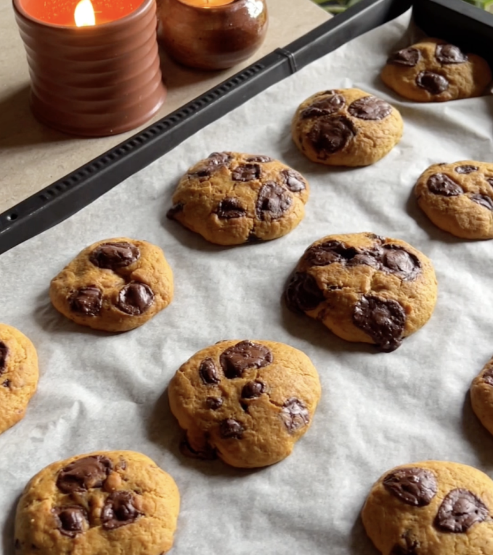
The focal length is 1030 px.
> Has the chocolate chip cookie at (244, 401) got more than 800mm of space between it and the camera? Return JSON.
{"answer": false}
> In the actual world, the chocolate chip cookie at (244, 401) is how far from the melted chocolate chunk at (84, 474), in millimeters? Return JSON.
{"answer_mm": 81}
> Measure how far the spot at pixel (124, 331) and the spot at pixel (118, 110) are from each other. (in millimeters) Return JSON.
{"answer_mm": 149}
> So how far away from us is the spot at pixel (124, 331) in this picture, in millimeters? Return JSON.
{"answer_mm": 520}
> Depth estimate for the spot at pixel (427, 219), please. (in millimeters) Return JSON.
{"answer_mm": 571}
> Does the melted chocolate chunk at (84, 474) lie beyond 200mm of the camera? Return JSON.
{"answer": true}
